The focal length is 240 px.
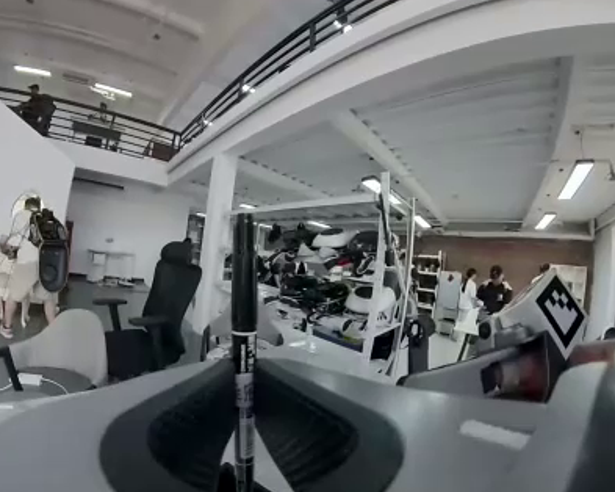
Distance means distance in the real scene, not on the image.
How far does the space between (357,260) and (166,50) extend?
24.316 ft

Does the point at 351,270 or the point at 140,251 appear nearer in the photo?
the point at 351,270

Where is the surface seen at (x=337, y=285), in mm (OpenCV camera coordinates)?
(256, 336, 2032)

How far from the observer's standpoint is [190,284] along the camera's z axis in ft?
4.616

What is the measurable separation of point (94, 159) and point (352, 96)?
4.794 metres

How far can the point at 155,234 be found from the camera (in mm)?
5296

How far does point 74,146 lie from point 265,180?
394.2 cm

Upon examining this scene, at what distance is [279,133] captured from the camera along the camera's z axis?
2.441 meters

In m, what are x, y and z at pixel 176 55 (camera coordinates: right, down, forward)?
(-3.348, -5.471, 4.846)

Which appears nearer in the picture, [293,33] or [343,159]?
[293,33]

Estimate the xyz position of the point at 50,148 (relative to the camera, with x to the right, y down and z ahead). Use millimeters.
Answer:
(-3337, -1385, 1834)

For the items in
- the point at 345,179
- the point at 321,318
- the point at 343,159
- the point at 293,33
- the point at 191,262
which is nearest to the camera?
the point at 191,262

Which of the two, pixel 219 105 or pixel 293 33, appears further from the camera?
pixel 219 105

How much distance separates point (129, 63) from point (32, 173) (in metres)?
5.586

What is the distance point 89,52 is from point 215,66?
4.121 metres

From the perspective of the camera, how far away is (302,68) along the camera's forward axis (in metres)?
1.851

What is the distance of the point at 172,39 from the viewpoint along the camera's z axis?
4.303m

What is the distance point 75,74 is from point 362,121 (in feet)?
28.003

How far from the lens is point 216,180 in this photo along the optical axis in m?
2.895

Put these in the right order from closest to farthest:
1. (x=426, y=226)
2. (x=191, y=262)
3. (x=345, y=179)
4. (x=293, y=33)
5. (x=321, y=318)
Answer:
(x=191, y=262)
(x=321, y=318)
(x=293, y=33)
(x=345, y=179)
(x=426, y=226)

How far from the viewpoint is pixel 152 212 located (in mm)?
5201

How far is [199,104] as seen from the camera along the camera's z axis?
589.8cm

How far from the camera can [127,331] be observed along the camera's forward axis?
137.9 centimetres
